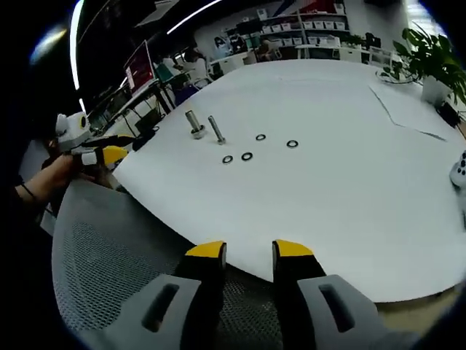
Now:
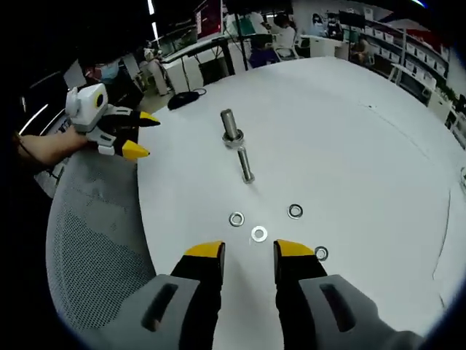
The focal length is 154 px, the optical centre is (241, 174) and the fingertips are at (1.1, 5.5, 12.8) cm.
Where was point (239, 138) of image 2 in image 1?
[202, 128]
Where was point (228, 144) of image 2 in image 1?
[197, 136]
